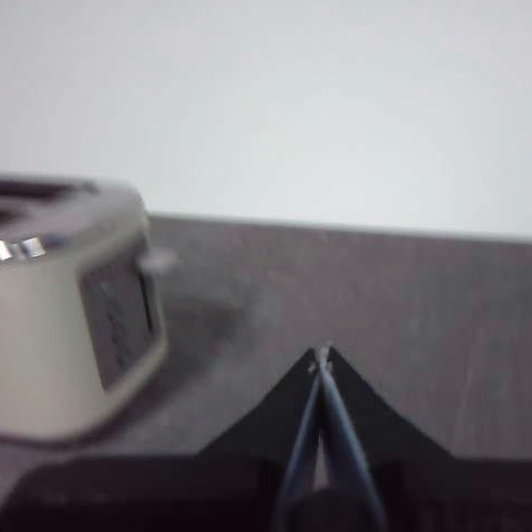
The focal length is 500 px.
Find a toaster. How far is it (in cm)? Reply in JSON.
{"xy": [60, 310], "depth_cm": 33.9}
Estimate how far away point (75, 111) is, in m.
0.815
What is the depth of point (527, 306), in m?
0.583
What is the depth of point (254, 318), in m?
0.569
